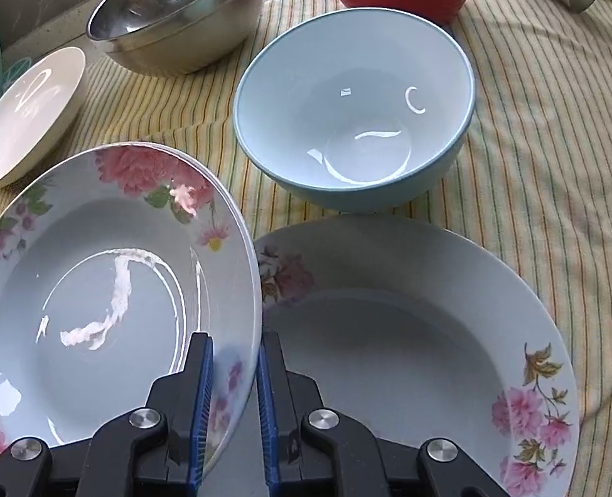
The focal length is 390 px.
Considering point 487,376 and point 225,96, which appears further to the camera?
point 225,96

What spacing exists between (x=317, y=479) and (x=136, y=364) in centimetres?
10.7

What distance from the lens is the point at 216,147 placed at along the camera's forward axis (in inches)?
9.28

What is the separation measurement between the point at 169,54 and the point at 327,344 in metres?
0.206

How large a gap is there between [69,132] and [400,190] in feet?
0.986

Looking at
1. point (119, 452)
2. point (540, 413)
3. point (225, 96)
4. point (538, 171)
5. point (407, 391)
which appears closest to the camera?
point (119, 452)

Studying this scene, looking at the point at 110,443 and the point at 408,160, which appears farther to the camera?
the point at 408,160

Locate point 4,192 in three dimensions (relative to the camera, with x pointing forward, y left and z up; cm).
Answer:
(29.2, 29.0, 5.5)

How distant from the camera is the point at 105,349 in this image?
0.497ft

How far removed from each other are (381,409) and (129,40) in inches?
10.08

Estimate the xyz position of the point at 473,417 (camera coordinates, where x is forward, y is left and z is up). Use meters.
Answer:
(0.142, -0.073, -0.070)

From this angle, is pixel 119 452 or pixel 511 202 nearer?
pixel 119 452

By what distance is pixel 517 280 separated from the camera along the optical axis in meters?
0.141

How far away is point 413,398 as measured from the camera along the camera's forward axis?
153 mm

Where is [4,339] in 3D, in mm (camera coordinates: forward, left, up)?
(153, 154, -49)

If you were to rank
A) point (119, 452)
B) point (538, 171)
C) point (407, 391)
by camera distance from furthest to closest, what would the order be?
1. point (538, 171)
2. point (407, 391)
3. point (119, 452)

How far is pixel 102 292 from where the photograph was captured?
0.162 m

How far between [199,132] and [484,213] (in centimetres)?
18.0

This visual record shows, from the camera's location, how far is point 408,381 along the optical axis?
15.6cm

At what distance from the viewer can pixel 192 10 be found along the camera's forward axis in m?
0.199

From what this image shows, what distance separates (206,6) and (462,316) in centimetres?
22.2

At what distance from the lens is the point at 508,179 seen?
18.3 centimetres

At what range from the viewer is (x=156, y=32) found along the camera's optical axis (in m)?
0.204
